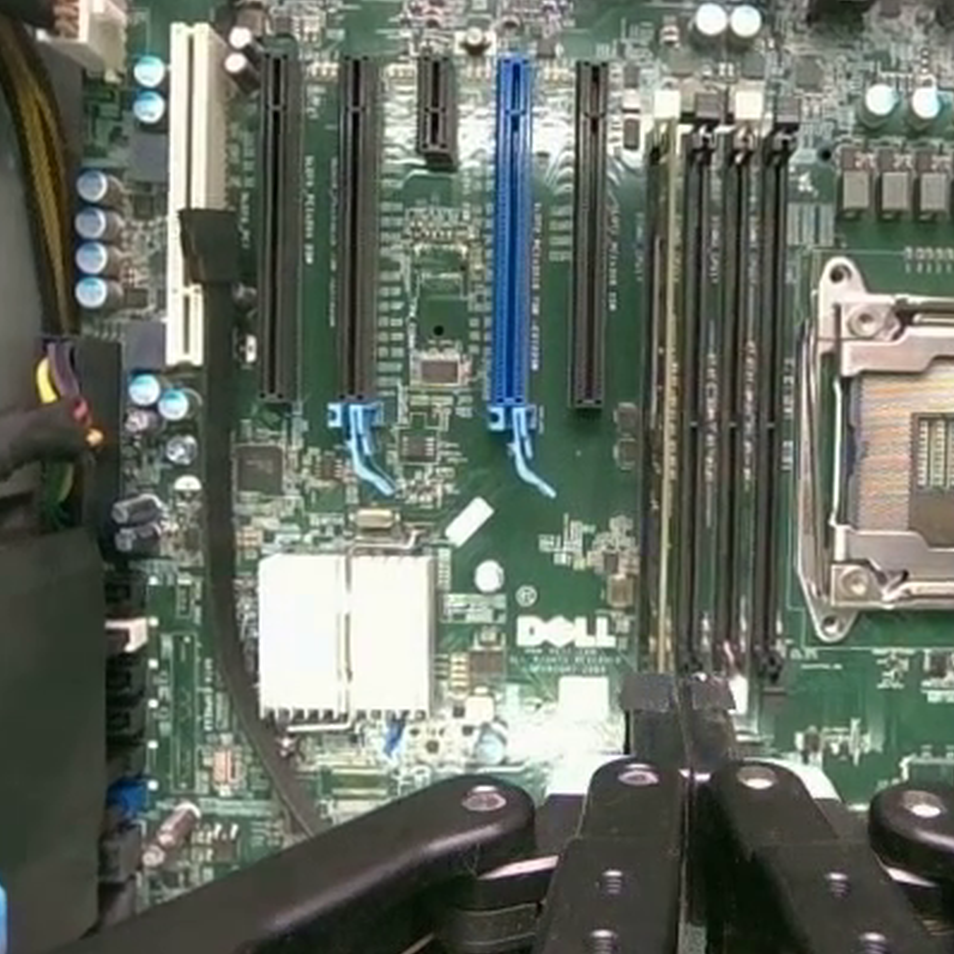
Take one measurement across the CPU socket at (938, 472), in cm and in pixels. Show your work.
Actual span ≈ 8.3 cm
Endpoints: (938, 298), (938, 610)
Apparent span = 610 - 298 = 312 px
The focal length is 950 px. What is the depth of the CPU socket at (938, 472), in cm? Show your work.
Distance = focal length × actual span / apparent span = 950 × 8.3 / 312 = 25.3 cm
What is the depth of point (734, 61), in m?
0.252
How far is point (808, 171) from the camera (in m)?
0.253
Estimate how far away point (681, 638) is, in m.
0.252
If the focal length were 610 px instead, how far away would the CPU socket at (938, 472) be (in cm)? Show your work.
Distance = focal length × actual span / apparent span = 610 × 8.3 / 312 = 16.2 cm
